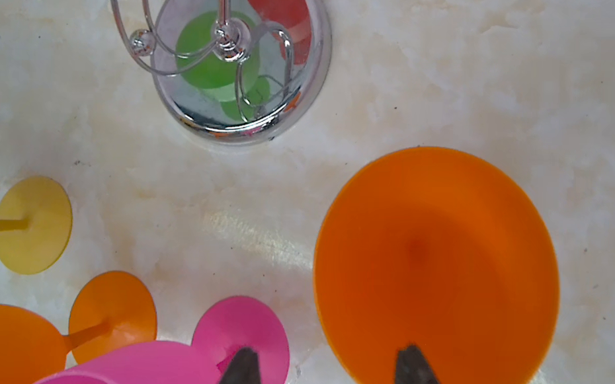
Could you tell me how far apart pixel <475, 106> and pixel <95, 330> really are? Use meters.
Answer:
Roughly 0.316 m
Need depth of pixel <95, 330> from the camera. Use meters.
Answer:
Roughly 0.348 m
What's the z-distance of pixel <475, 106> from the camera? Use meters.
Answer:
Roughly 0.311 m
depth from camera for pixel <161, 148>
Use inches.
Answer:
Roughly 14.4 in
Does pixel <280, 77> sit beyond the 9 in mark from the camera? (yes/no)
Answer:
Yes
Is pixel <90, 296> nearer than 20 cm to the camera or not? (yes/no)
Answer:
No
